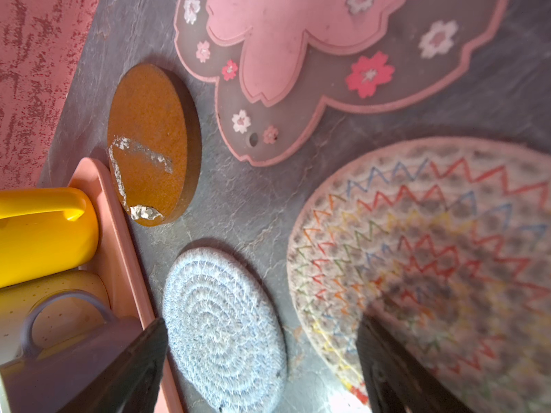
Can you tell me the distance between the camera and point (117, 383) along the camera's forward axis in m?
0.063

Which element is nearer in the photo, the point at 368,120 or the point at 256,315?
the point at 368,120

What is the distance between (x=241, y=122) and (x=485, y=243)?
0.360 ft

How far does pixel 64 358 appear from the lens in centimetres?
15.8

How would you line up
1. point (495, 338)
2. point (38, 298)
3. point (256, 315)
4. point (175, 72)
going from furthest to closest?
point (38, 298) > point (175, 72) > point (256, 315) > point (495, 338)

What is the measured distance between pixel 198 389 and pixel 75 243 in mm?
170

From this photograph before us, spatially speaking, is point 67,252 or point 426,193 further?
point 67,252

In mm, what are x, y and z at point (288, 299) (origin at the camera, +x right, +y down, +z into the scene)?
(6, 45, 124)

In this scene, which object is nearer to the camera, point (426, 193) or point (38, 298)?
point (426, 193)

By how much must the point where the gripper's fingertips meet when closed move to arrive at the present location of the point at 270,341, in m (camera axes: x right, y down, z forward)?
(0.005, 0.019, 0.030)

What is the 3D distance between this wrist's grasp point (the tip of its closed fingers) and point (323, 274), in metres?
0.036

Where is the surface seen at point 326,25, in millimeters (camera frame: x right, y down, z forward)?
(21, -70, 96)

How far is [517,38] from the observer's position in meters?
0.071

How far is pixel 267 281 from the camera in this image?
0.130 meters

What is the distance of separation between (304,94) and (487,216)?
0.078 meters

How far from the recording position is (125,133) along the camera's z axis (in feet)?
0.566

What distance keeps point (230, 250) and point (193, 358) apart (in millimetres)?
87

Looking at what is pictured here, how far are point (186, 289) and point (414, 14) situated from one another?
179 mm

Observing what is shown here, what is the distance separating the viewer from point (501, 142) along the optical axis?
0.076m

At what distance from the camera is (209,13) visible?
0.128m

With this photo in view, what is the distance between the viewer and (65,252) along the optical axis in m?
0.207

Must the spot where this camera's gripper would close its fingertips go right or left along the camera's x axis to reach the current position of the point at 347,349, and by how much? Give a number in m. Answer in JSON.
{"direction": "right", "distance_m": 0.038}

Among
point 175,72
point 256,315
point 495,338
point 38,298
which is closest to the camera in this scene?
point 495,338

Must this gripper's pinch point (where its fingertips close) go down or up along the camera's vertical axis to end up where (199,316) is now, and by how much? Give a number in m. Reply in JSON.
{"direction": "down", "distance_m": 0.021}

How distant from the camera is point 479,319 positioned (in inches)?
3.15

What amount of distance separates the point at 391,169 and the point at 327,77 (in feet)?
0.148

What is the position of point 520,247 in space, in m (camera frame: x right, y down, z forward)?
(0.071, 0.011, 0.073)
